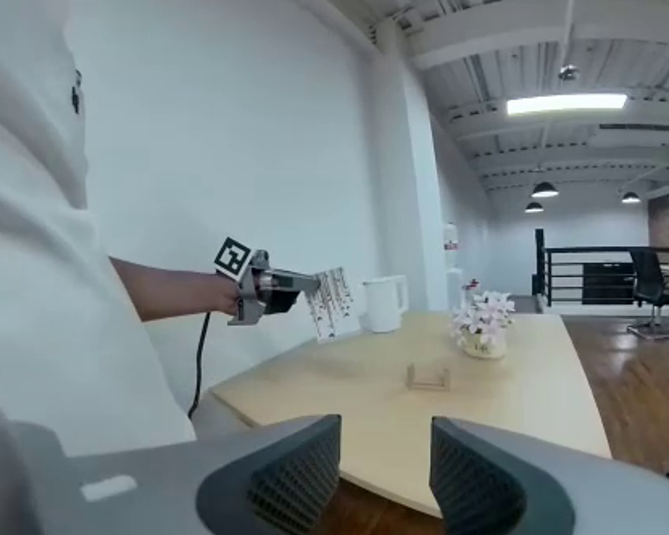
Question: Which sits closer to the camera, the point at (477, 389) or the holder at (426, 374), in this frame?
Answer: The point at (477, 389).

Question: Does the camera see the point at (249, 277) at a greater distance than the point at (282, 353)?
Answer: No.

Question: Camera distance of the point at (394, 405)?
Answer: About 476 mm.

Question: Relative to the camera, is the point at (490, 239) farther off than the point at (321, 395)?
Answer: Yes.

